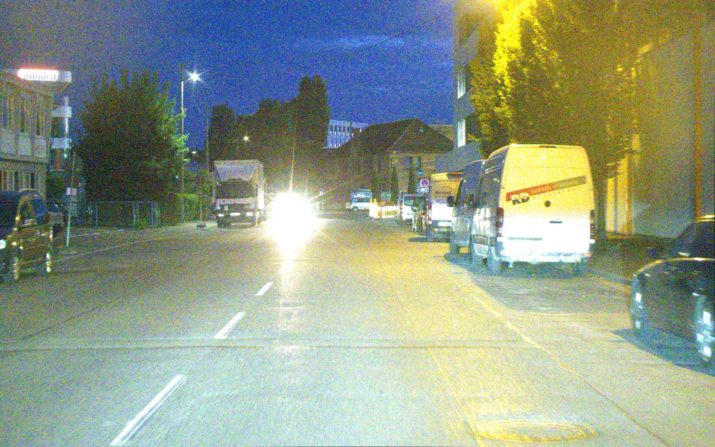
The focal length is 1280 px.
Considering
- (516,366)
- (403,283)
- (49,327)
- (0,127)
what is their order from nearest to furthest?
(516,366) → (49,327) → (403,283) → (0,127)

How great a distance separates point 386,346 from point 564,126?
87.9 ft

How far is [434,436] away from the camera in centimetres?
800

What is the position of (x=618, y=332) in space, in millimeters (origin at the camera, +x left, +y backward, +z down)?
(-3025, -14652, 1295)

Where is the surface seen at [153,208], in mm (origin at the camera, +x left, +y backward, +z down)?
(11422, -72218, -582)

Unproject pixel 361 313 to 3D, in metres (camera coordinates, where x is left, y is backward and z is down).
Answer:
(-0.08, -16.60, 1.23)

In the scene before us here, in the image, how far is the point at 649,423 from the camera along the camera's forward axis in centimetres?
861

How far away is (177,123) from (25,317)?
6149cm

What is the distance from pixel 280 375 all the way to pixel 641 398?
9.85 feet

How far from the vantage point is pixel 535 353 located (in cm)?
1244

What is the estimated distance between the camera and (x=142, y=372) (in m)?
10.8

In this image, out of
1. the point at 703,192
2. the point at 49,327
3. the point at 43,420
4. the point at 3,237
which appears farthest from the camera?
the point at 703,192

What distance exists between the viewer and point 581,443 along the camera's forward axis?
25.7ft

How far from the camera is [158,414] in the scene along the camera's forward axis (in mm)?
8728

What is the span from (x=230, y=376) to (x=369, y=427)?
263 centimetres

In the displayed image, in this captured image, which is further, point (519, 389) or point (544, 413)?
point (519, 389)

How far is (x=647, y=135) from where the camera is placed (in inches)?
1636

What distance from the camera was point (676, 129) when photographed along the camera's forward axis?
124 ft

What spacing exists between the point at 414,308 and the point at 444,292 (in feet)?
9.81

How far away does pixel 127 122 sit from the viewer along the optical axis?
7458cm

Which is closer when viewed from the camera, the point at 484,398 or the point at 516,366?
the point at 484,398

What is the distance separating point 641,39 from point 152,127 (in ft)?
129
